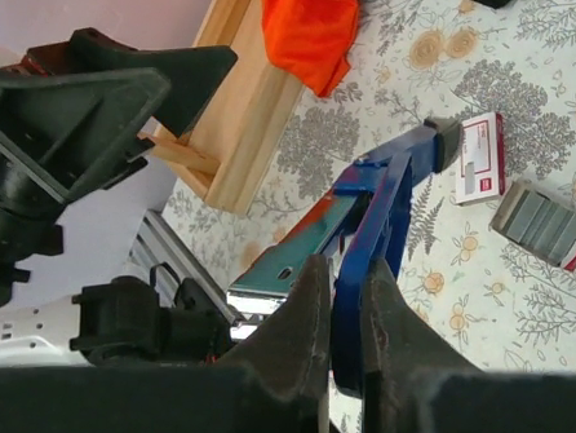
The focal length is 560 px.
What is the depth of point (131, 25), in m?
0.753
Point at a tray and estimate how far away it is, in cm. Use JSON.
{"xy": [541, 222], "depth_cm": 38.7}
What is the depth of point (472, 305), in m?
0.418
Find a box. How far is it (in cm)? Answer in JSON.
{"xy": [481, 155], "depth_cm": 43.3}
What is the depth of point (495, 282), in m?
0.409
